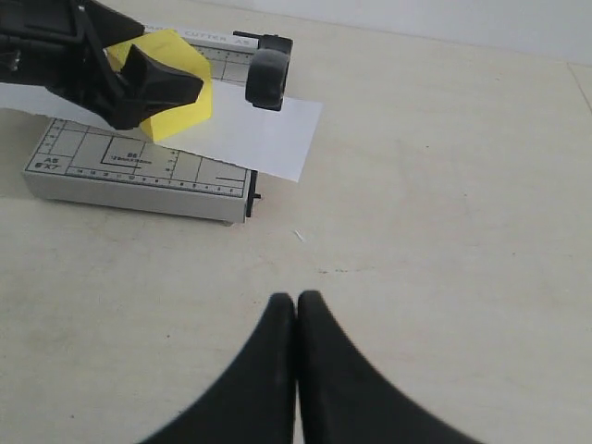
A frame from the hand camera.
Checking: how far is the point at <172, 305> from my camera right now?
34.8cm

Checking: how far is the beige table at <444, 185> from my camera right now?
46.5cm

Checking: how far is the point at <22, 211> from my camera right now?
38.3cm

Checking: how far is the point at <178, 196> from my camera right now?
37.3cm

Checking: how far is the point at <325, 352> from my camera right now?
8.6cm

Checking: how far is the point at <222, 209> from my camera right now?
38.3cm

